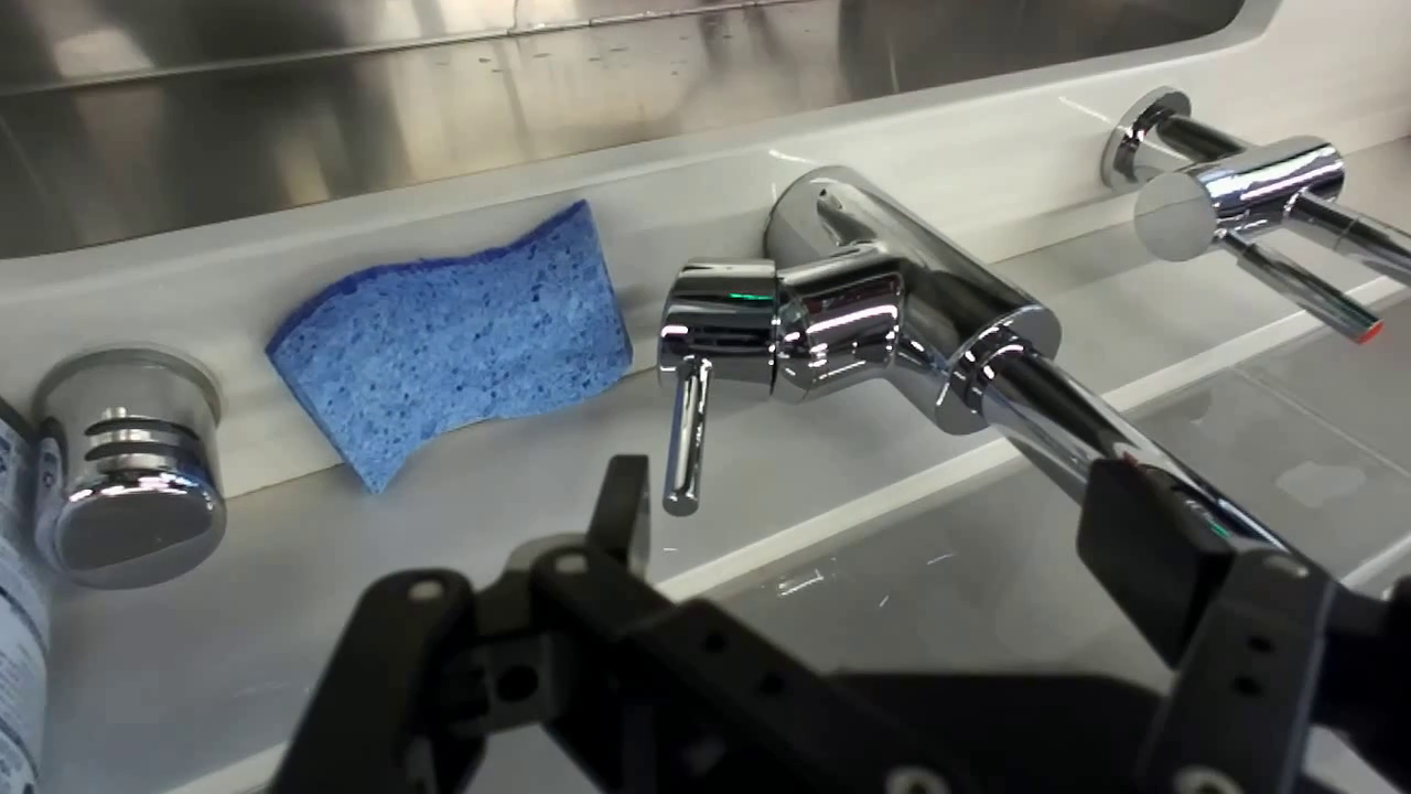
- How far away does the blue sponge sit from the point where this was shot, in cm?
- 26.5 cm or so.
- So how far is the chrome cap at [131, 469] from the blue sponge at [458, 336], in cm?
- About 9.6 cm.
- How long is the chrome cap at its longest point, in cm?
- That's around 6.8 cm.
